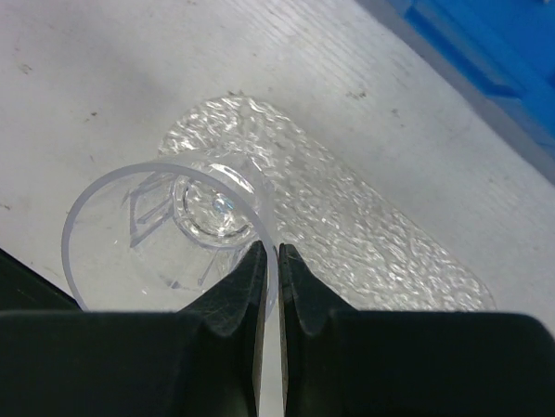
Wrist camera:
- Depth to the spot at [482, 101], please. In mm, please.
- It's about 227 mm away.
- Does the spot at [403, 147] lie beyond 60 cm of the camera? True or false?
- false
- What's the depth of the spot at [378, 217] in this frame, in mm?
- Around 258 mm.
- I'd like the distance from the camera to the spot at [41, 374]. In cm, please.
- I'd say 3.0 cm.
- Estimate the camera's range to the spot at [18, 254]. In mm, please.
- Depth: 293 mm.
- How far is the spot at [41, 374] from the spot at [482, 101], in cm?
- Estimated: 26.0 cm.
